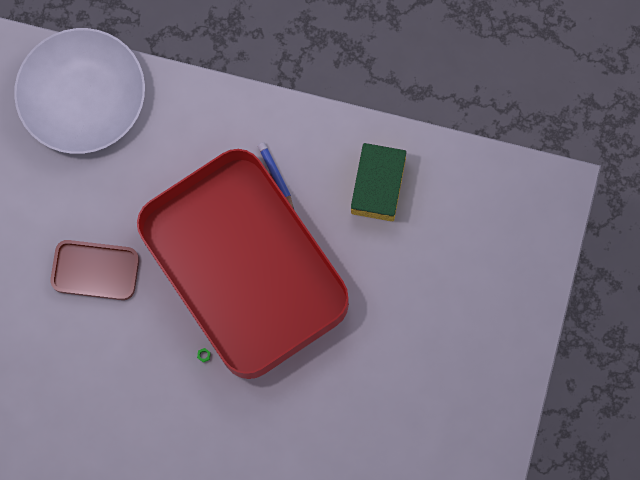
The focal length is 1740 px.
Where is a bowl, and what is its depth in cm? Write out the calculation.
Location: (79, 90)
Edges: (15, 91), (144, 91)
Size in the image = 144 - 15 = 129 px
Physical size: about 17.3 cm
Distance = focal length * physical size / size in the image = 1740 * 17.3 / 129 = 233.3 cm
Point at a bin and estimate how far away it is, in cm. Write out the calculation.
Location: (243, 263)
Edges: (186, 177), (301, 349)
Size in the image = sqrt((301 - 186)^2 + (349 - 177)^2) = 207 px
Physical size: about 27.4 cm
Distance = focal length * physical size / size in the image = 1740 * 27.4 / 207 = 230.3 cm
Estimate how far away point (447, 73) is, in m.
3.247
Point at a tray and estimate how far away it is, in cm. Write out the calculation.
Location: (94, 270)
Edges: (53, 265), (136, 275)
Size in the image = sqrt((136 - 53)^2 + (275 - 265)^2) = 84 px
Physical size: about 11.2 cm
Distance = focal length * physical size / size in the image = 1740 * 11.2 / 84 = 232.0 cm
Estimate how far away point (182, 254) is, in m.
2.302
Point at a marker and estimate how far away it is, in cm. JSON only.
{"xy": [274, 171], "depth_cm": 231.4}
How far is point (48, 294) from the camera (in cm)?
229.8
